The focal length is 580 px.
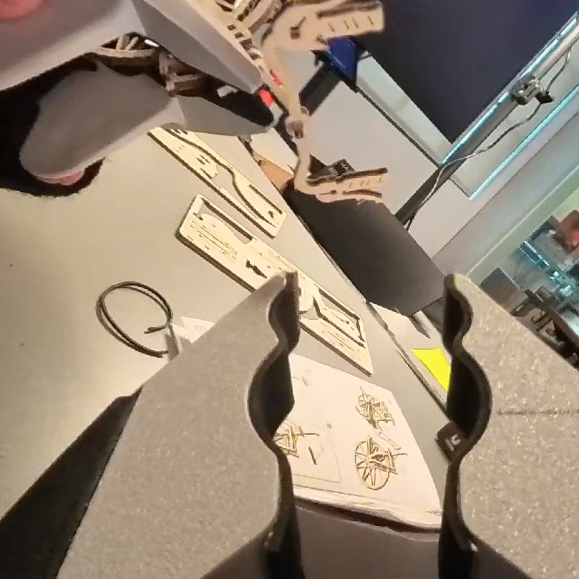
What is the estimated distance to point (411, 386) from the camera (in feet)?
1.496

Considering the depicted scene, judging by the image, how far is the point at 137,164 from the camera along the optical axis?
1.368 feet

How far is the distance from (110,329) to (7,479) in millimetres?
92

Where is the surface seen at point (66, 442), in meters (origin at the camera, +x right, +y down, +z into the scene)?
(-0.069, 0.050, 0.193)

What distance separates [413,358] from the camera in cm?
51.6

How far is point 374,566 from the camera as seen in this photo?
0.793ft

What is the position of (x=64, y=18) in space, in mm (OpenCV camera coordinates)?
(-57, -70, 169)

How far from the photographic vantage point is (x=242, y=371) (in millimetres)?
102

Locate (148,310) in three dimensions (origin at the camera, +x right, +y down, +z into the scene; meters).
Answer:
(-0.064, 0.012, 0.285)

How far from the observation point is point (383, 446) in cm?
31.5

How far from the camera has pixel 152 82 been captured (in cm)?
19.3

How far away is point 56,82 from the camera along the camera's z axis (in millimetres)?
206

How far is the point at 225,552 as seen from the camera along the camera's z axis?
0.069 metres
